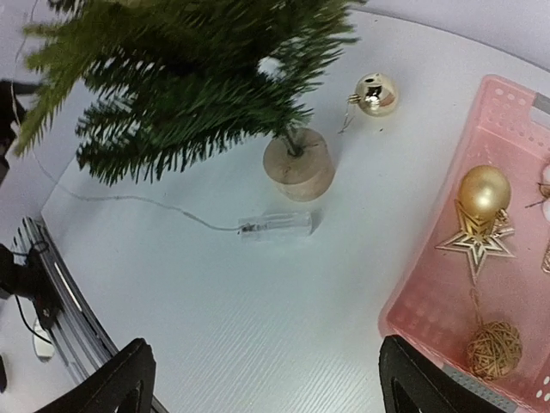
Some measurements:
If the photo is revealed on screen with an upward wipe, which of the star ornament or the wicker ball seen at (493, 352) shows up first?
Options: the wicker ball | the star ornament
the wicker ball
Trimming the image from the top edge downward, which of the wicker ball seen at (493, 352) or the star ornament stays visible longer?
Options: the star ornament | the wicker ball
the wicker ball
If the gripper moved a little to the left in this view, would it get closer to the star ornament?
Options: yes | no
no
